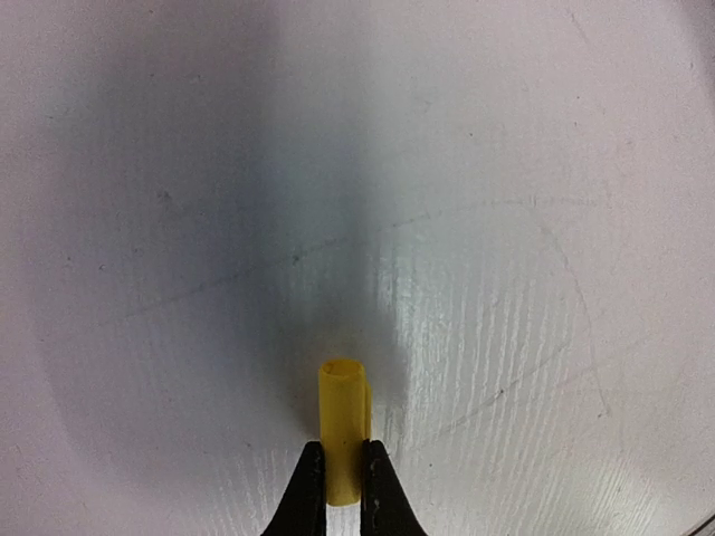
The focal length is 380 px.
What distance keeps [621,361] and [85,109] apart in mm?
190

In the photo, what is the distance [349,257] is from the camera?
9.2 centimetres

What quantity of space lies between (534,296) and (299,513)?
84mm

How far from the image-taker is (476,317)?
0.100 meters

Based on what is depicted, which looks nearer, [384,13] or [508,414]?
[384,13]

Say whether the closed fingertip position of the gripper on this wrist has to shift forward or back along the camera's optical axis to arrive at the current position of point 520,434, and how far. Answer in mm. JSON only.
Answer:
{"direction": "forward", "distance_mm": 17}

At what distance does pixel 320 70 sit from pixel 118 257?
68mm

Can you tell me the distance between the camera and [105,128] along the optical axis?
0.258 ft

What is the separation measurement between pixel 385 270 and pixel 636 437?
0.146 m

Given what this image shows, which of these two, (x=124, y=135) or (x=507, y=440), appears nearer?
(x=124, y=135)

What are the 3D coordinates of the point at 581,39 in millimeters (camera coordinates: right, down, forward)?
(74, -70, 90)

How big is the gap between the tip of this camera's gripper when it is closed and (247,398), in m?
0.031

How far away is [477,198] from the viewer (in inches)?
3.72

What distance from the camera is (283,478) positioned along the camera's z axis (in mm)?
102

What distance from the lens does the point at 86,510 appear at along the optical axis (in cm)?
9.6

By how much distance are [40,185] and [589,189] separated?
0.517 ft

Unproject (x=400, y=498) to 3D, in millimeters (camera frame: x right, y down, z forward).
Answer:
(10, 47, 65)

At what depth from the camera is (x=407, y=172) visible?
0.091 meters

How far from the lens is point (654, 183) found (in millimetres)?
103

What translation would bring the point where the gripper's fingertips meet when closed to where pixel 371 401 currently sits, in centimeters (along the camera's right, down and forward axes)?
(0.6, -1.3, 0.7)

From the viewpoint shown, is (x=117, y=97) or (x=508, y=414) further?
(x=508, y=414)

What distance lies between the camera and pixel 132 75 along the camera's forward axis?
3.04 inches

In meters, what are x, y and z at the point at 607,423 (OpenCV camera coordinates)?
(0.104, 0.065, 0.119)

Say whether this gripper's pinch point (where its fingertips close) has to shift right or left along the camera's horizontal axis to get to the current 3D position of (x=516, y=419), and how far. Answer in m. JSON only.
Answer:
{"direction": "right", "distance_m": 0.055}

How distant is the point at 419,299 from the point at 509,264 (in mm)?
28
